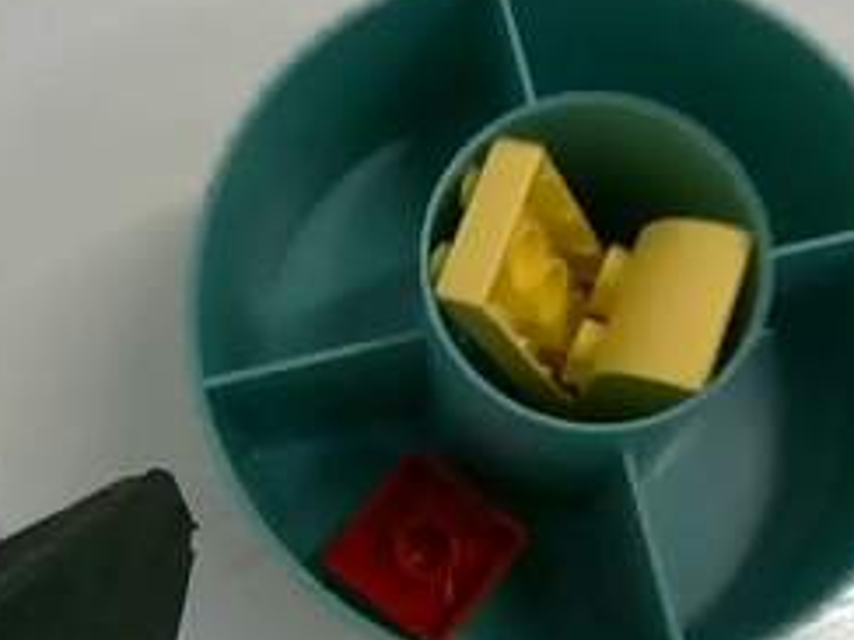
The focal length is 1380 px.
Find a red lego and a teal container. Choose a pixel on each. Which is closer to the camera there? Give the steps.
Red lego: pixel (425, 550), depth ≈ 29.2 cm
Teal container: pixel (698, 526), depth ≈ 33.1 cm
Compare the depths: 29.2 < 33.1
Answer: red lego
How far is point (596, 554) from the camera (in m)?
0.30
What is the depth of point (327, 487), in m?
0.32
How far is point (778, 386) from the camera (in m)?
0.34
